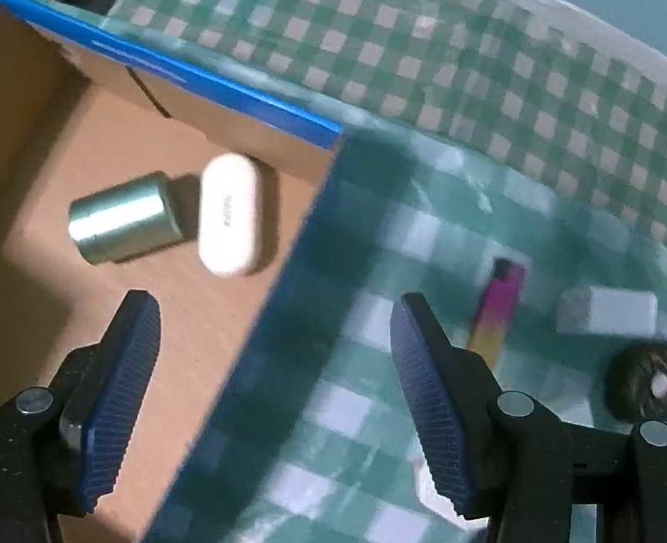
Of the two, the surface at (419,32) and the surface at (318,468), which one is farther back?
The surface at (419,32).
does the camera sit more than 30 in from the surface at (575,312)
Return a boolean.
False
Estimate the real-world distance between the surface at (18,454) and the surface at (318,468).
~10.2 in.
